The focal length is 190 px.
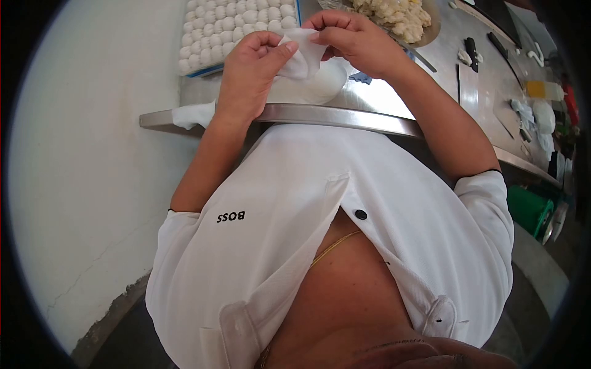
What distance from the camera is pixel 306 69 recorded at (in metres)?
0.236

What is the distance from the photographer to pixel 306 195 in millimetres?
175

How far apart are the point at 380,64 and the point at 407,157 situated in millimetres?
124

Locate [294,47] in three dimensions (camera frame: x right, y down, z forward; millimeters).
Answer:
(-5, -160, 190)

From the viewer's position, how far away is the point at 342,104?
1.315 ft

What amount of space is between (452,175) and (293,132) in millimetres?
255

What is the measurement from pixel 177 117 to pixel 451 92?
64.8 centimetres

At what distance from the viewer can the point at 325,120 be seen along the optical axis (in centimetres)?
28.7

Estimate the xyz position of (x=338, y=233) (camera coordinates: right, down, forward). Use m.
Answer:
(0.035, 0.048, 0.158)

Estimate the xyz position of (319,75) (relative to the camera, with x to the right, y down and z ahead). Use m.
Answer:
(0.047, -0.233, 0.386)

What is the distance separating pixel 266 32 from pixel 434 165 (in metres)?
0.326

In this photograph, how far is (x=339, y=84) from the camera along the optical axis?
1.270ft

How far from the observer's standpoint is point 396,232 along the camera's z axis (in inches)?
5.40

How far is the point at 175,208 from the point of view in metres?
0.266

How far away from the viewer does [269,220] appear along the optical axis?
159 mm

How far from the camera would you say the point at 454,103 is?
0.173 metres
